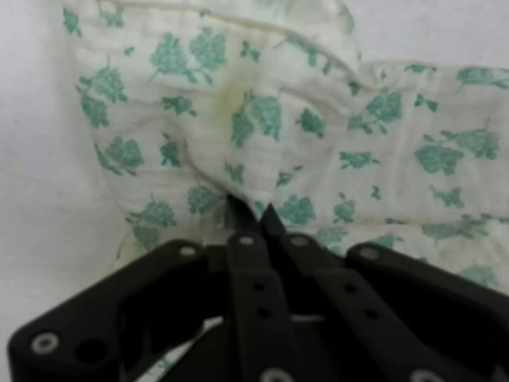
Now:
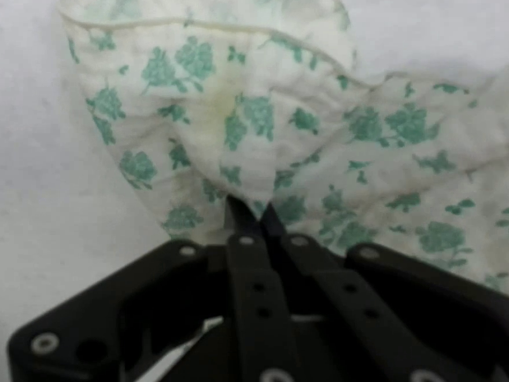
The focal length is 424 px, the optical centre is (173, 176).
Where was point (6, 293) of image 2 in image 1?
out of view
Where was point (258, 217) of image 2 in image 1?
on the gripper
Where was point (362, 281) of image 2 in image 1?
on the gripper
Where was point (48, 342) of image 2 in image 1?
on the gripper
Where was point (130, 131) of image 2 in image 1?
moved
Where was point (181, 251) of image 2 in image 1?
on the gripper
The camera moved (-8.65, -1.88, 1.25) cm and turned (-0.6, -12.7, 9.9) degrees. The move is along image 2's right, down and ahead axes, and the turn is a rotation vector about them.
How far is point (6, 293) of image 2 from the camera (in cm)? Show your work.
Match in image 1: out of view, so can't triangulate
Depth by eye: about 24.7 cm
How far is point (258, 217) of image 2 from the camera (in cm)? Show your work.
Match in image 1: it moves with the camera, so can't triangulate
Depth by eye: about 14.7 cm
